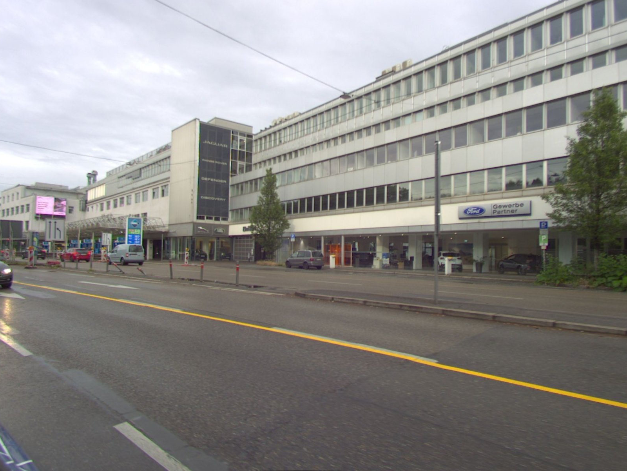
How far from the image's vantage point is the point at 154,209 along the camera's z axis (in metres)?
63.1

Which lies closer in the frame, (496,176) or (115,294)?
(115,294)

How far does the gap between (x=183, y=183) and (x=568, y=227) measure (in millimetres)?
46603

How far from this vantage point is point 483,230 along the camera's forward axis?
27.1m

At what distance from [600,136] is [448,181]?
1249 centimetres

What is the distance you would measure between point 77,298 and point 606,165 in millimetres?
23619

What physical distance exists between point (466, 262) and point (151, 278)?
98.6ft

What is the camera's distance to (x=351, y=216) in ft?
121

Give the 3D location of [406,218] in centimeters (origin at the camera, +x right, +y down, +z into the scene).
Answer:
(753, -140, 3204)

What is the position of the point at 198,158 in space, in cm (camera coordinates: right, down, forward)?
(-1588, -1024, 5321)

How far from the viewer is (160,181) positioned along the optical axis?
6207cm

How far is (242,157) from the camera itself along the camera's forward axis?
57942mm

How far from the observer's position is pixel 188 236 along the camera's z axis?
53.0 metres

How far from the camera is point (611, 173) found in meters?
18.2

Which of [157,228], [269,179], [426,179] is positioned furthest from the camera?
[157,228]

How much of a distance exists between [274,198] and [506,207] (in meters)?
23.7

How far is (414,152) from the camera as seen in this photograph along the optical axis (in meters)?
34.9

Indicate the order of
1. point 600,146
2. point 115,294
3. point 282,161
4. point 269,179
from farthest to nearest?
point 282,161 > point 269,179 > point 600,146 > point 115,294

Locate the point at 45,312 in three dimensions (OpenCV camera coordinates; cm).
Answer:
(-606, 169, 866)

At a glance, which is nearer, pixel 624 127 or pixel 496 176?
pixel 624 127

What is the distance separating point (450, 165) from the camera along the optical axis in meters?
29.2

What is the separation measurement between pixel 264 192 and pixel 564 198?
28.6 meters

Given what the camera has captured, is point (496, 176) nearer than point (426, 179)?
Yes
